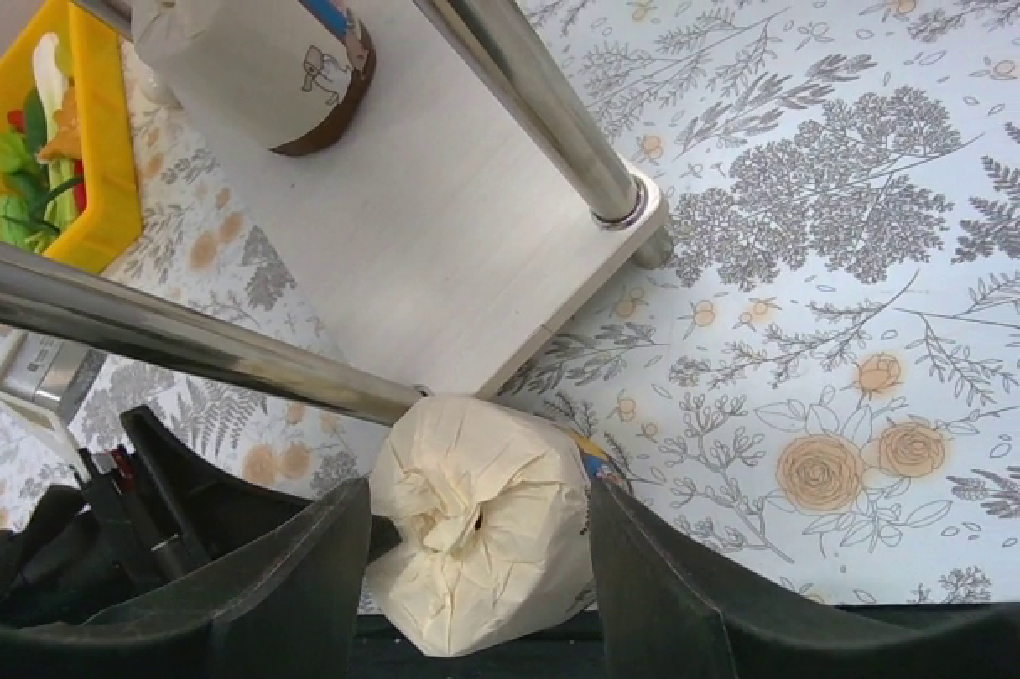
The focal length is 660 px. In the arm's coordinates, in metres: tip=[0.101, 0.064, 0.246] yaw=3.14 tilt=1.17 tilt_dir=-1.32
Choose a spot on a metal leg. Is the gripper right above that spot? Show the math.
Metal leg: pixel (489, 32)
Where the gripper would land: (713, 531)
Error right in the image ≈ -0.014 m
Error up in the image ≈ 0.155 m
Image right, in the arm's axes = (cos(yaw), sin(yaw)) = (cos(3.14), sin(3.14)) = (-1.000, 0.002)
Image up, in the arm's axes = (-sin(yaw), cos(yaw)) = (-0.002, -1.000)
Move = error right × image right + error up × image up = -0.014 × (-1.000, 0.002) + 0.155 × (-0.002, -1.000) = (0.014, -0.155) m
Goal = tip + move = (0.101, 0.064) + (0.014, -0.155) = (0.115, -0.091) m
Length of the move = √(0.014² + (-0.155)²) = 0.156 m
Lined up (within 0.02 m)? 0.156 ≥ 0.02, so no
